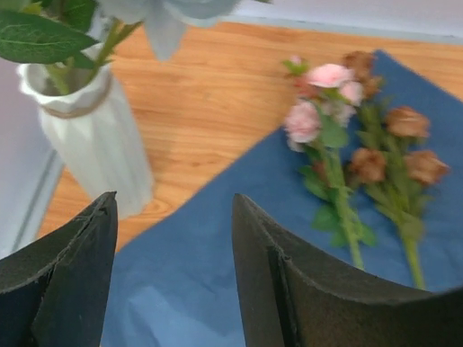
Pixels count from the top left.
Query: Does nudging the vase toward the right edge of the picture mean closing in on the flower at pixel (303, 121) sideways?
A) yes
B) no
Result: A
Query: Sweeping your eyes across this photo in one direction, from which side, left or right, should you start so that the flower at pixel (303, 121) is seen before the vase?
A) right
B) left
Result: A
